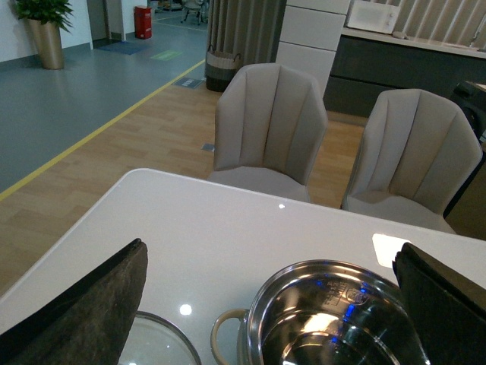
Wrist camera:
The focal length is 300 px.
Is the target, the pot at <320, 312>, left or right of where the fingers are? Right.
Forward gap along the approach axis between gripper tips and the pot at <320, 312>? Approximately 19.3 centimetres.
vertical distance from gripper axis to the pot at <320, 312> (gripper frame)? 28.2 centimetres down.
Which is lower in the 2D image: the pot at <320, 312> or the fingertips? The pot at <320, 312>.
